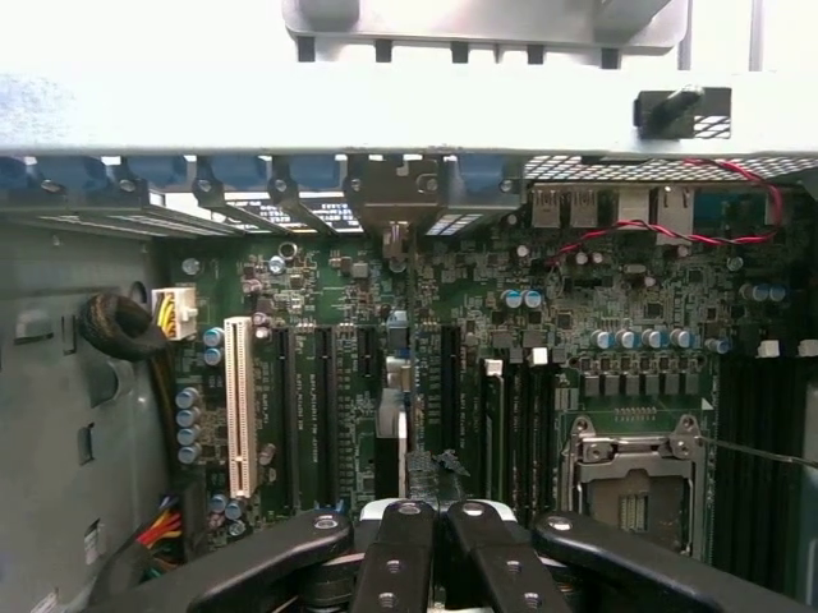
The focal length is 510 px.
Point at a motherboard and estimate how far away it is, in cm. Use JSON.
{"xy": [546, 369], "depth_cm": 24.1}
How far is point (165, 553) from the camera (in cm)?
22.4
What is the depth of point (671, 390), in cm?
25.2
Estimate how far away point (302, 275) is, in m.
0.246
